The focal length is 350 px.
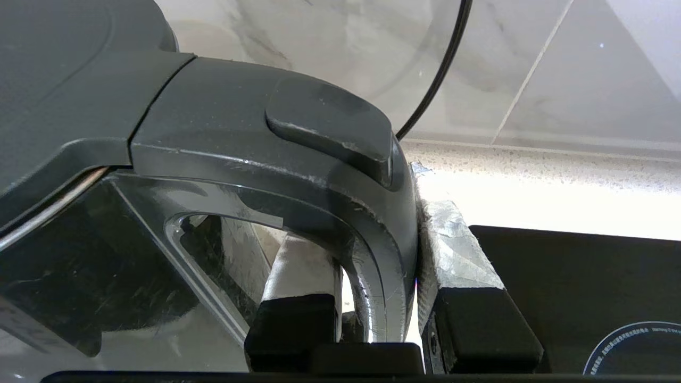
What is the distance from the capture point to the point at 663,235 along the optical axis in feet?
1.13

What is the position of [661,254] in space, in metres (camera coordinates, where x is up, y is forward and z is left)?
(-0.056, 0.330, -0.308)

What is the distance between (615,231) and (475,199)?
13.6cm

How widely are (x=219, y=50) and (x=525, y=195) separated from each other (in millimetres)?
401

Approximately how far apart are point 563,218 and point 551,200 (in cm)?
2.3

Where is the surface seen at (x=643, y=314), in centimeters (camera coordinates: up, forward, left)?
(-10.4, 30.0, -26.4)

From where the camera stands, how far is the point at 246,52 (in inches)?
17.69

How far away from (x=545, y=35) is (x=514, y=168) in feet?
0.47

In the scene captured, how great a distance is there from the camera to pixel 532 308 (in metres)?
0.30

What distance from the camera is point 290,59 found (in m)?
0.43

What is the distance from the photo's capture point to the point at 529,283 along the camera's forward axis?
0.32 m

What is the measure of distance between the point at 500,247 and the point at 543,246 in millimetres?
43

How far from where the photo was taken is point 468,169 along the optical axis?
1.333ft

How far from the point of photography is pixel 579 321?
0.977ft

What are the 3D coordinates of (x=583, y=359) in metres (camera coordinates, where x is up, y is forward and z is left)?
(-0.135, 0.282, -0.199)

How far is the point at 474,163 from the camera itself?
0.41m

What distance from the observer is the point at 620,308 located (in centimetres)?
30.4

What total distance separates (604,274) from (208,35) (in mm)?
495
